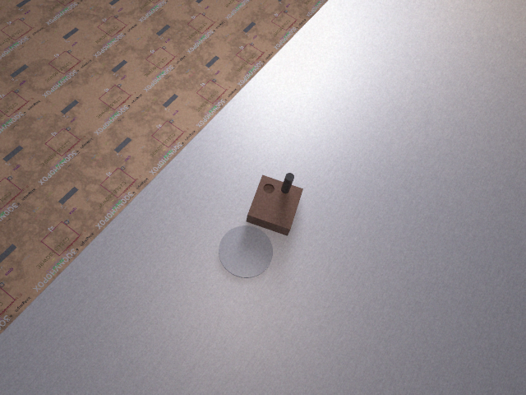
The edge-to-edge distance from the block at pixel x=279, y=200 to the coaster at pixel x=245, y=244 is 0.6 cm.
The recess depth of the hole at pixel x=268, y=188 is 0.6 cm.
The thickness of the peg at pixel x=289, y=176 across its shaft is 1.6 cm.
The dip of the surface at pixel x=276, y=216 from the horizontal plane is 0°.
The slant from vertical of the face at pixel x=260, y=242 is 90°.
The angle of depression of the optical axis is 63°.
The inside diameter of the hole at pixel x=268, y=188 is 2.0 cm.
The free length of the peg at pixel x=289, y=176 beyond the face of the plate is 5.0 cm.
